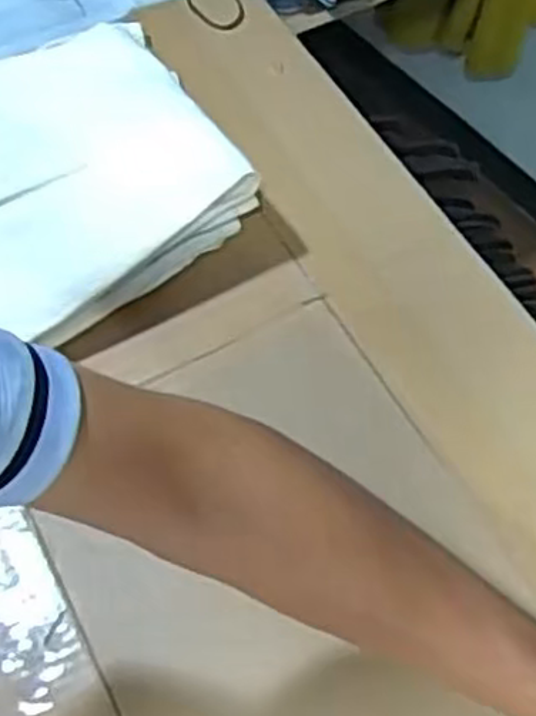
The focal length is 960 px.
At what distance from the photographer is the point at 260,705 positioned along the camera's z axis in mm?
555

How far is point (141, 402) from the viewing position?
39.9cm

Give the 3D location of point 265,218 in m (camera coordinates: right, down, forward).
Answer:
(-0.002, -0.108, 0.744)

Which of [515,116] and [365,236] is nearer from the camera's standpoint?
[365,236]

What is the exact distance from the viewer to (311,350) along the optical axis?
703 millimetres

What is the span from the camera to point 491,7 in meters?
1.823

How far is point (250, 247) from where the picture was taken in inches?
29.08

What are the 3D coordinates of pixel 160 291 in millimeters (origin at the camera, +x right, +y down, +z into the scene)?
(-81, -50, 725)

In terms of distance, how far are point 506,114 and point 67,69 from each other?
55.56 inches

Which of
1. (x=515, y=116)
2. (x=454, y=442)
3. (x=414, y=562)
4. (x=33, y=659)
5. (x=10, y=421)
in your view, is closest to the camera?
(x=10, y=421)

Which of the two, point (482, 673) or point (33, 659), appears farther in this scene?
point (33, 659)

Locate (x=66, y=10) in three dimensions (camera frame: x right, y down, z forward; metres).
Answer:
(-0.192, -0.330, 0.905)

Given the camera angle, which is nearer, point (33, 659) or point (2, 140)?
point (33, 659)

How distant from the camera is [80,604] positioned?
59.9 centimetres

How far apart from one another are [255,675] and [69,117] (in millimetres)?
440

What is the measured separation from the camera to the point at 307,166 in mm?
783

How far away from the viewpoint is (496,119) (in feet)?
6.585

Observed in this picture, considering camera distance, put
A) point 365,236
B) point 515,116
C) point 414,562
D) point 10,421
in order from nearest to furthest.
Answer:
point 10,421 < point 414,562 < point 365,236 < point 515,116

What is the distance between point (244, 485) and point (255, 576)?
0.183 ft

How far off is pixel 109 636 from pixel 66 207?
0.301 metres

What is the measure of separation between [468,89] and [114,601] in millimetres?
1650

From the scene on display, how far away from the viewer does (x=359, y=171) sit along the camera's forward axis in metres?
0.778

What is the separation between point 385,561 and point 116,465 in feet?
0.423
